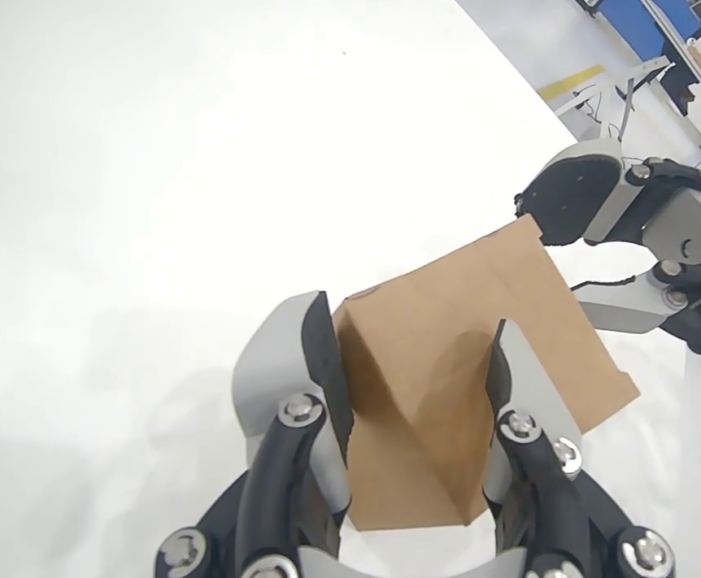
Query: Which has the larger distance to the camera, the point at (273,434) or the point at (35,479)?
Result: The point at (35,479).
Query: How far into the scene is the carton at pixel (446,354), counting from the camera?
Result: 12.2cm.
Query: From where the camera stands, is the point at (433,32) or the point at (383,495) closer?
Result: The point at (383,495).
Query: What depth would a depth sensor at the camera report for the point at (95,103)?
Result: 22.5cm.
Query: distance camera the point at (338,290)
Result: 23.3cm.
